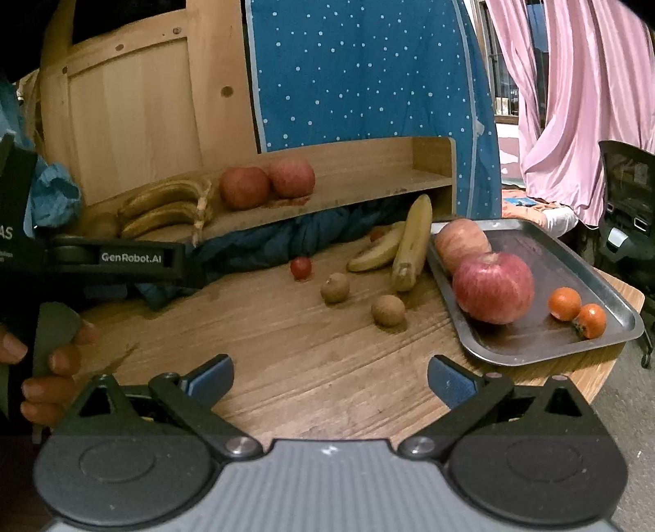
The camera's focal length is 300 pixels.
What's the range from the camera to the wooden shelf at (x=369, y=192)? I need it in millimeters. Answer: Approximately 422 mm.
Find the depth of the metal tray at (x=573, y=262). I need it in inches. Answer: Somewhere near 11.2 in.
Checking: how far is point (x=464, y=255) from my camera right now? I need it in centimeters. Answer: I'd say 27.1 cm.
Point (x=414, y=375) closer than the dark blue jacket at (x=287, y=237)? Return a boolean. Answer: True
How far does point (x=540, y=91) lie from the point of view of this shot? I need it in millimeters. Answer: Looks like 1633 mm.
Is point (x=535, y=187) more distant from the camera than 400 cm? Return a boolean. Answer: False
